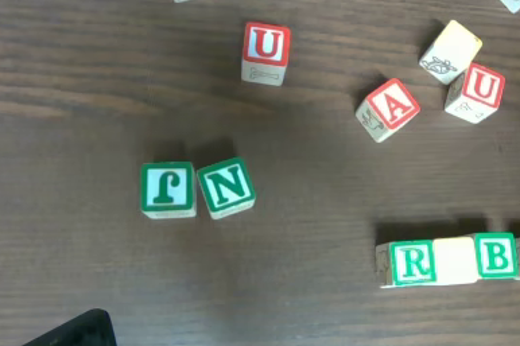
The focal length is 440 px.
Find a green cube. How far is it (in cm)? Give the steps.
Pixel: (225, 179)
Opposite edges: (219, 162), (235, 211)
Size in pixels = √((235 − 219)² + (211 − 162)²) = 52 px
Physical size ≈ 3.2 cm
Depth = focal length × physical size ÷ size in pixels = 440 × 3.2 ÷ 52 = 27.1 cm
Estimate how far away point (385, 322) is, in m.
0.300
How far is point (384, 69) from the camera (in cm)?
34.3
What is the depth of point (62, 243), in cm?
27.1
